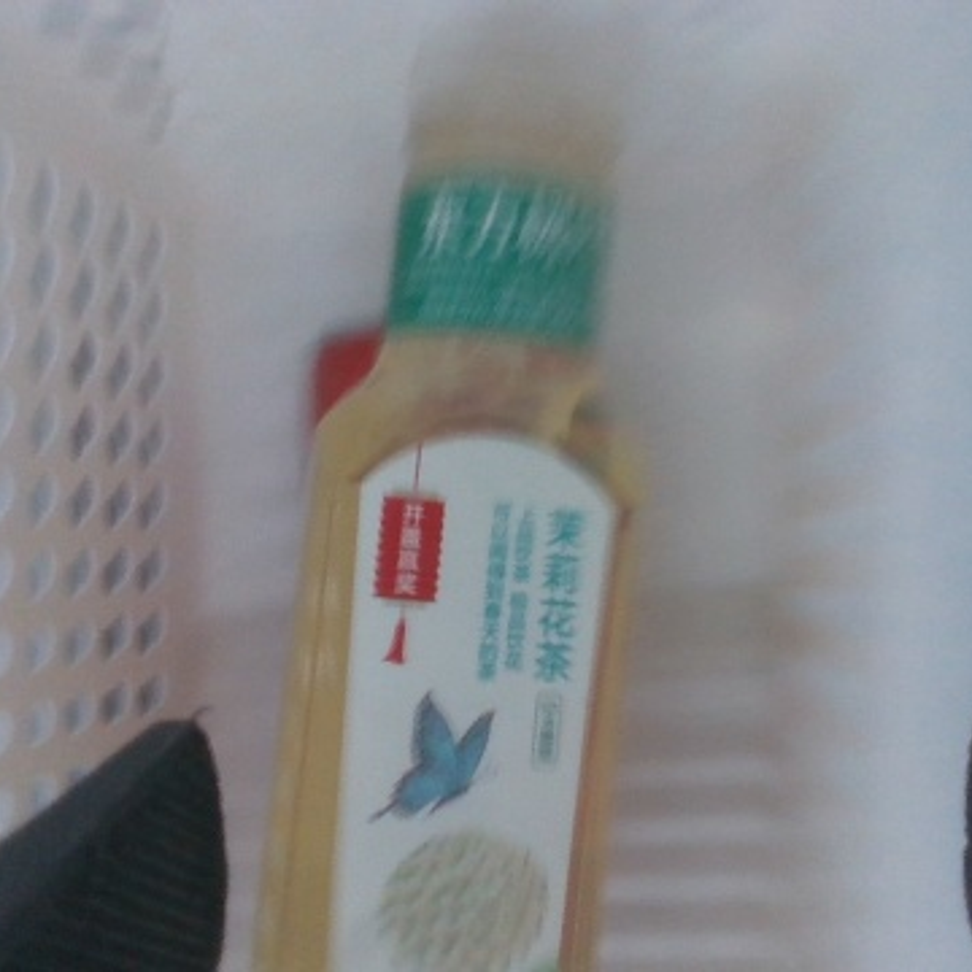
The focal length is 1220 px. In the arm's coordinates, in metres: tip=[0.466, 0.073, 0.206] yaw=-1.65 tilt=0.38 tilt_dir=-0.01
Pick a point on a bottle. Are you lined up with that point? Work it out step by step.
Bottle: pixel (436, 846)
Going straight down, the gripper lands at: (597, 670)
Offset right in the image ≈ -0.030 m
Offset up in the image ≈ -0.030 m
Image right, in the arm's axes = (cos(yaw), sin(yaw)) = (cos(-1.65), sin(-1.65)) = (-0.079, -0.997)
Image up, in the arm's axes = (-sin(yaw), cos(yaw)) = (0.997, -0.079)
Move = offset right · image right + offset up · image up = -0.030 · (-0.079, -0.997) + (-0.030) · (0.997, -0.079) = (-0.028, 0.032) m
Goal = tip + move = (0.466, 0.073) + (-0.028, 0.032) = (0.438, 0.105) m
Distance to move = √((-0.028)² + 0.032²) = 0.043 m
Lined up (within 0.02 m)? 0.043 ≥ 0.02, so no
